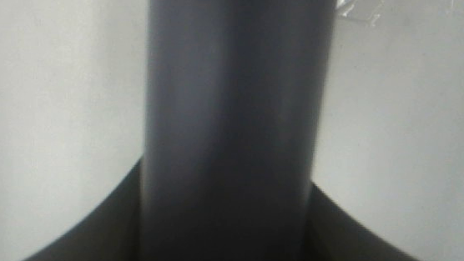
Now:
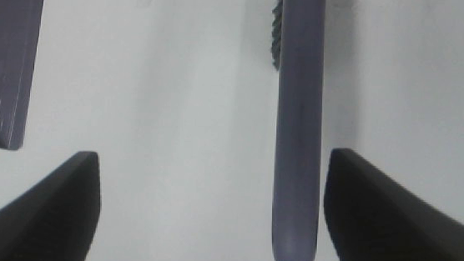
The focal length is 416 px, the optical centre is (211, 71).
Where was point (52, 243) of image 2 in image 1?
on the gripper
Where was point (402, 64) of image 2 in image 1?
[420, 127]
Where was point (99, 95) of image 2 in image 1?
out of view
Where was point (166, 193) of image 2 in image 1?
out of view
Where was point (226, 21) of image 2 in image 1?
[53, 28]
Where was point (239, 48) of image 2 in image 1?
[90, 91]
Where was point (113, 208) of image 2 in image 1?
out of view
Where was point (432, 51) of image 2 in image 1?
out of view
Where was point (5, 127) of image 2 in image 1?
out of view
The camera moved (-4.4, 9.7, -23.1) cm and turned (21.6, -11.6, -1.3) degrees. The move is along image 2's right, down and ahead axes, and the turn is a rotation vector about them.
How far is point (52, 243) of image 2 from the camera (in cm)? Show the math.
Same point in image 1: it moves with the camera, so can't triangulate
Estimated depth ≈ 8.8 cm
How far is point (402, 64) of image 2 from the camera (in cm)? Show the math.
Same point in image 1: (420, 127)
Lens distortion: small
Without the rotation = (420, 127) rotated by (-21.6, 11.6, 1.3) degrees = (581, 336)
Parallax in y = 336 - 64 = 272 px
Pixels from centre = 336 - 71 = 265 px
Depth = (focal length · move down - pixels from centre · move ahead) / parallax = (416 · 9.7 - 265 · (-23.1)) / 272 = (4035.2 - (-6121.5)) / 272 = 10156.7 / 272 = 37.3 cm
